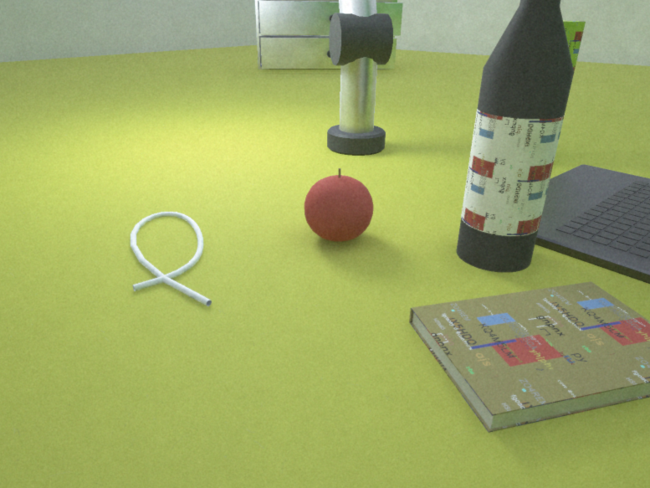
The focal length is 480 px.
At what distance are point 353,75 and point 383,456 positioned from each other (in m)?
0.672

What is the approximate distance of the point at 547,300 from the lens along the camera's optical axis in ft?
1.339

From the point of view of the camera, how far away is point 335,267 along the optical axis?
1.595 feet

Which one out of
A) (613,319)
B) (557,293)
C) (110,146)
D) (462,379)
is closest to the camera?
(462,379)

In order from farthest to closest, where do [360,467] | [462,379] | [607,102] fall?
[607,102] → [462,379] → [360,467]

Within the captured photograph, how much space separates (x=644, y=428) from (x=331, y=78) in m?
1.657

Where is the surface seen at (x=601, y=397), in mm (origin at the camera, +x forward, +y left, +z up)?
(315, -180, -100)

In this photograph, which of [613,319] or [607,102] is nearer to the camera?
[613,319]

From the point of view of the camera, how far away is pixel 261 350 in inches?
14.46

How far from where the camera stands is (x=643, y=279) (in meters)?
0.465

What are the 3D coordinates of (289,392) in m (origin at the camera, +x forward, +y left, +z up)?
(0.327, 0.024, -0.101)

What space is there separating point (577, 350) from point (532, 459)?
0.340 feet

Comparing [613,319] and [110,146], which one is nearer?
[613,319]

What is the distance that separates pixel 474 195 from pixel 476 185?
0.010 metres

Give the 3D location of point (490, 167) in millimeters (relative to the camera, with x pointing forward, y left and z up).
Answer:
(446, -152, 70)

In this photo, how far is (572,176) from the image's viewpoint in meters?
0.725

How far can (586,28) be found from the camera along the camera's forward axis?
242.5 cm

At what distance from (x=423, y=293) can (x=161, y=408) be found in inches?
9.60

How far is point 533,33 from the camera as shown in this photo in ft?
1.310

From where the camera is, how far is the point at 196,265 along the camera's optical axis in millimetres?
486

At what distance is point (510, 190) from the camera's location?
0.444m

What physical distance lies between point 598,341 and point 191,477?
0.971 feet

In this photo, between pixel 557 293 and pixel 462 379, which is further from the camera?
pixel 557 293
